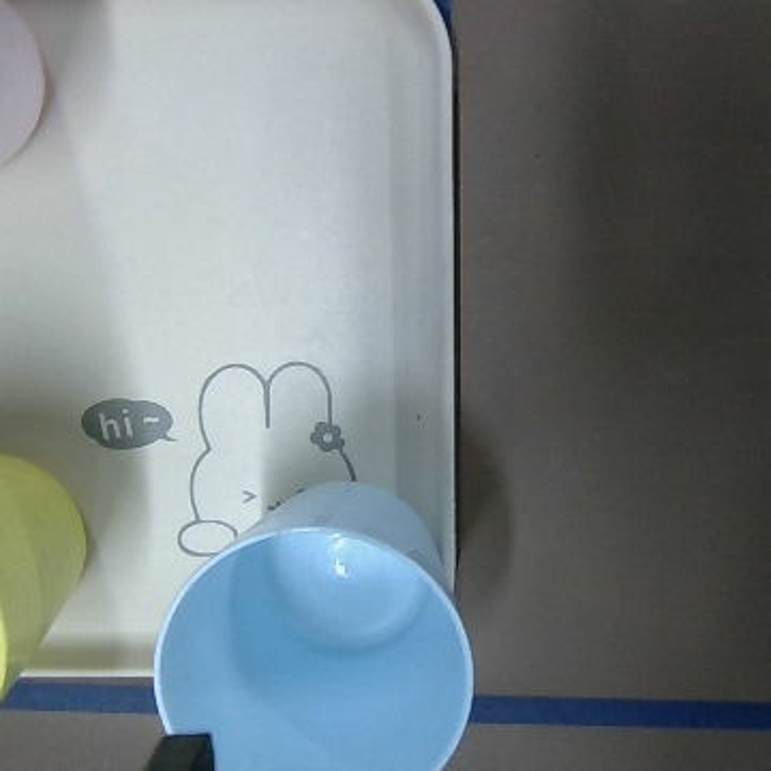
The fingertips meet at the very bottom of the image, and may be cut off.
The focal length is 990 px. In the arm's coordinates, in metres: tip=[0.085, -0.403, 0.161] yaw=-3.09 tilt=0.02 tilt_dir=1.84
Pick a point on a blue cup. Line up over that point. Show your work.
Blue cup: pixel (313, 649)
Spot straight below the gripper: (491, 511)
Offset right in the picture ≈ -0.057 m
Offset up in the picture ≈ -0.039 m
Picture right, in the arm's axes = (cos(yaw), sin(yaw)) = (cos(-3.09), sin(-3.09)) = (-0.999, -0.052)
Picture up, in the arm's axes = (-sin(yaw), cos(yaw)) = (0.052, -0.999)
Move = offset right · picture right + offset up · picture up = -0.057 · (-0.999, -0.052) + (-0.039) · (0.052, -0.999) = (0.055, 0.042) m
Goal = tip + move = (0.085, -0.403) + (0.055, 0.042) = (0.140, -0.361) m
Length of the move = √(0.055² + 0.042²) = 0.069 m
Lined up already (within 0.02 m)? 0.069 ≥ 0.02, so no
